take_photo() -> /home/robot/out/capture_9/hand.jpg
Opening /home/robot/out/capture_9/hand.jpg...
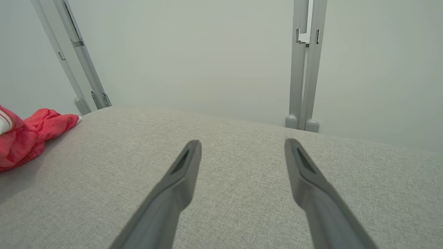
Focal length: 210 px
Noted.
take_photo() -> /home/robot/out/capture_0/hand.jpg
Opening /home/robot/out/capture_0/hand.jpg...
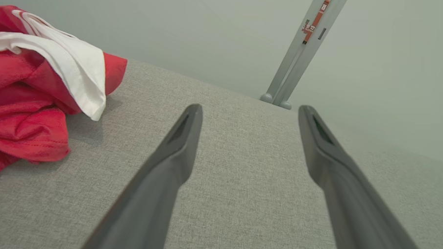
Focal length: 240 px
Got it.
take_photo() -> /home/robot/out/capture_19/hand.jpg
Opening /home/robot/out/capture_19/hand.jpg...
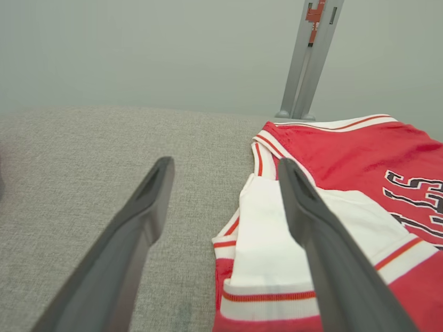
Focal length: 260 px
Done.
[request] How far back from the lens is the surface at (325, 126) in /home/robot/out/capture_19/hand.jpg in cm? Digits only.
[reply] 32.9
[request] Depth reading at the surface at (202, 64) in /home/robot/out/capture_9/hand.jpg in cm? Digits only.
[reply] 76.2
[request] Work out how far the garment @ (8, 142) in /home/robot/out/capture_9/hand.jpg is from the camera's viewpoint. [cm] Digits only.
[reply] 36.0
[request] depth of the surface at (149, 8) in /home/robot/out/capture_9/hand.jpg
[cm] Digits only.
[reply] 76.3
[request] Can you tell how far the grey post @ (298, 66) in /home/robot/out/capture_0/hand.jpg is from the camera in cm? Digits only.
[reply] 70.3
